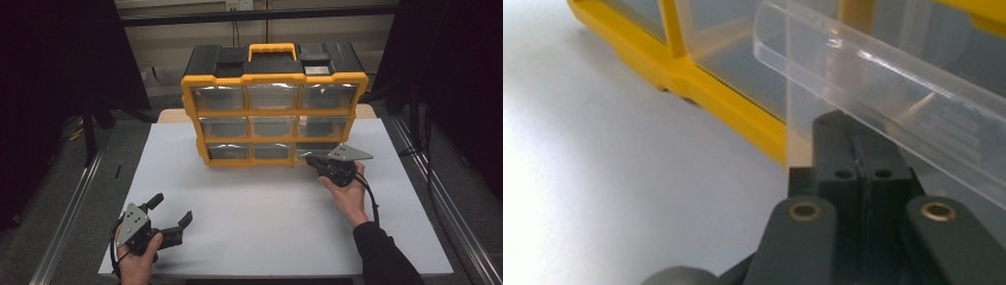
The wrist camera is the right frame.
* **depth reading for the point at 912,129:** 8 cm
* **closer to camera (the point at 662,80 vs the drawer @ 979,110):** the drawer @ 979,110
* **Euclidean distance the point at 622,146 to the drawer @ 979,110:** 19 cm
* **the point at 580,29 / the point at 752,102 distance:** 19 cm
